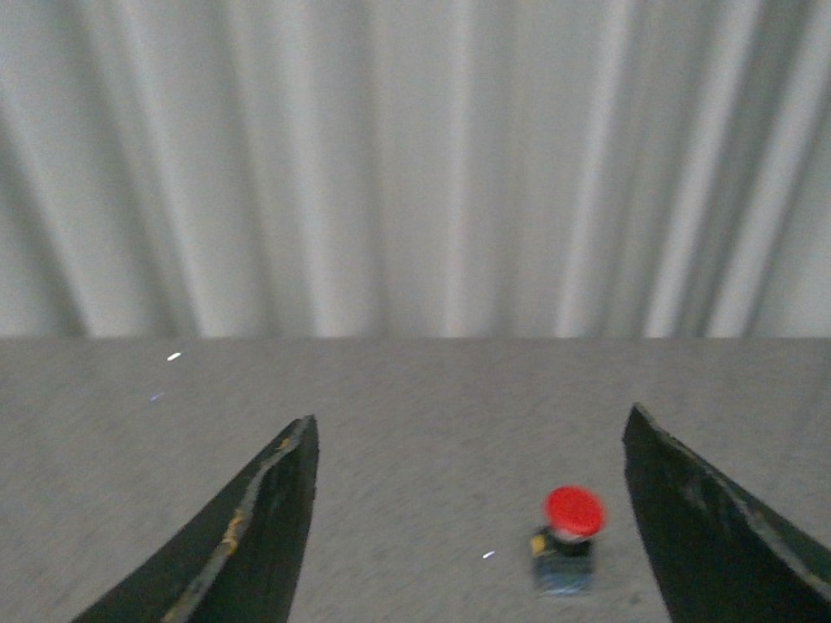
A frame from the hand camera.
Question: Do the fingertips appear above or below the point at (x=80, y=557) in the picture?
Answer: above

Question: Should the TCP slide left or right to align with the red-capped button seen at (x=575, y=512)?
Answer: right

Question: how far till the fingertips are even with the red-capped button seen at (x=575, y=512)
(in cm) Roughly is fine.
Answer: 15 centimetres

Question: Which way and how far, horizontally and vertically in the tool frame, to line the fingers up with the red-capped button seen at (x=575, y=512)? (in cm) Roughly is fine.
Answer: 10 centimetres right, 21 centimetres down

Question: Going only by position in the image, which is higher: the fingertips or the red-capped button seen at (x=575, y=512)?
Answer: the fingertips

